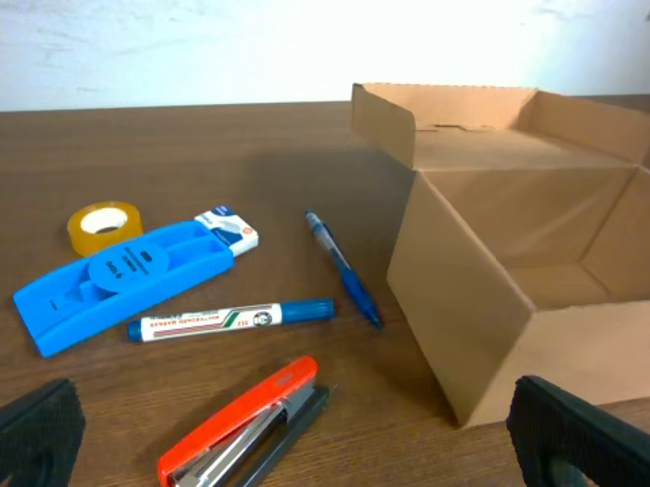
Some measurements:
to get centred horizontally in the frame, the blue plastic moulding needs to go right.
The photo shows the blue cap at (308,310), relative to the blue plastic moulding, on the right.
